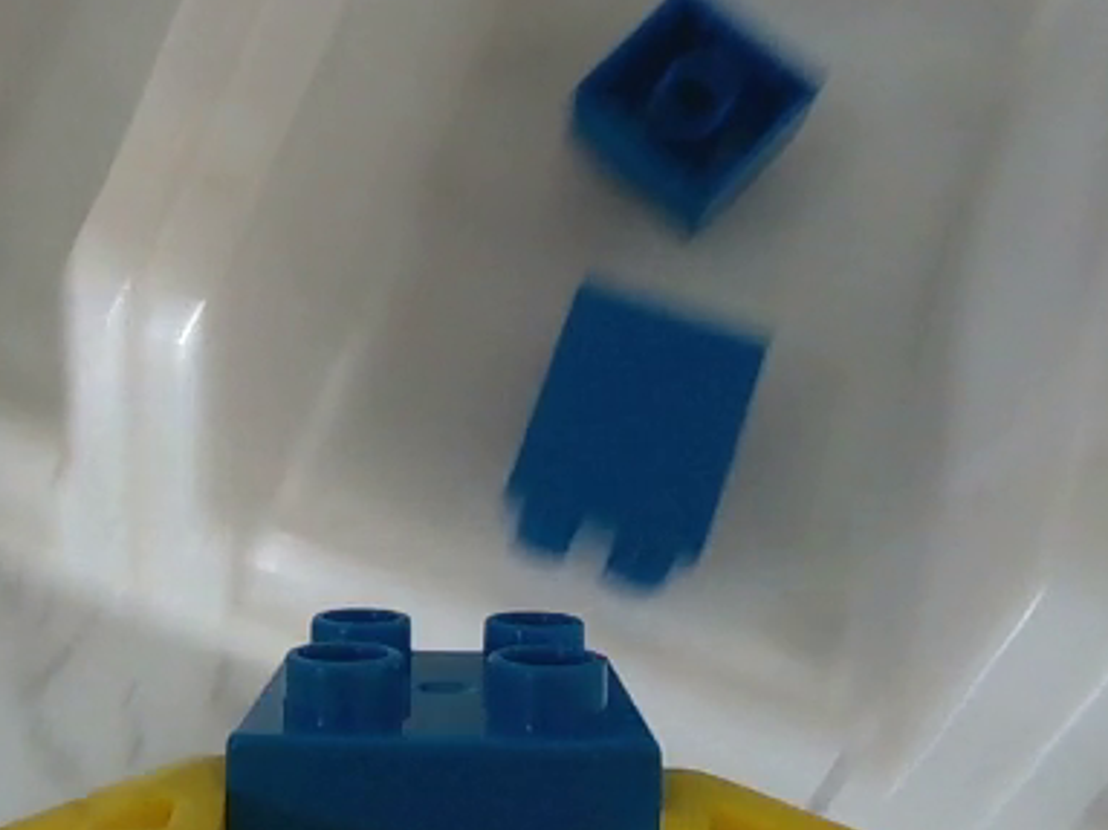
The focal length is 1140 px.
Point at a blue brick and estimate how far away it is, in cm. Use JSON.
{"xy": [649, 388], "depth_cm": 17.9}
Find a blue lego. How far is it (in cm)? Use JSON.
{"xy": [444, 814], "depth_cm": 8.1}
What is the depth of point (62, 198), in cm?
23.3
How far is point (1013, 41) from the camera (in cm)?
21.8
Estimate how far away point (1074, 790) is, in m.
0.137
